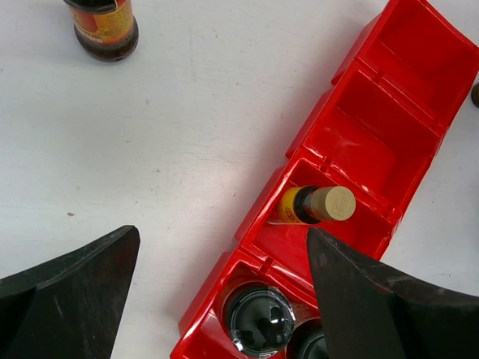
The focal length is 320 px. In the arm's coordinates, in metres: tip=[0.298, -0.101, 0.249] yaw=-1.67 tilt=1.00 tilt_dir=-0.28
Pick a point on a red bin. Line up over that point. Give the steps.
Red bin: at (385, 138)
Going straight down, the gripper lands at: (177, 229)
Error right in the picture ≈ 0.270 m
Error up in the picture ≈ 0.121 m
Picture right, in the arm's axes = (cos(yaw), sin(yaw)) = (cos(-1.67), sin(-1.67)) = (-0.099, -0.995)
Picture up, in the arm's axes = (-sin(yaw), cos(yaw)) = (0.995, -0.099)
Move = error right × picture right + error up × picture up = 0.270 × (-0.099, -0.995) + 0.121 × (0.995, -0.099) = (0.094, -0.281) m
New position = tip + move = (0.298, -0.101) + (0.094, -0.281) = (0.392, -0.382) m
Length of the move = √(0.094² + (-0.281)²) = 0.296 m
Lined up already (within 0.02 m)? 0.296 ≥ 0.02, so no
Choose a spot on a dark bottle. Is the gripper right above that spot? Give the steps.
Dark bottle: at (103, 28)
Going straight down, the gripper lands at: (177, 229)
Error right in the picture ≈ -0.079 m
Error up in the picture ≈ 0.187 m
Picture right, in the arm's axes = (cos(yaw), sin(yaw)) = (cos(-1.67), sin(-1.67)) = (-0.099, -0.995)
Picture up, in the arm's axes = (-sin(yaw), cos(yaw)) = (0.995, -0.099)
Move = error right × picture right + error up × picture up = -0.079 × (-0.099, -0.995) + 0.187 × (0.995, -0.099) = (0.194, 0.060) m
New position = tip + move = (0.298, -0.101) + (0.194, 0.060) = (0.492, -0.041) m
Length of the move = √(0.194² + 0.060²) = 0.203 m
Lined up (within 0.02 m)? 0.203 ≥ 0.02, so no
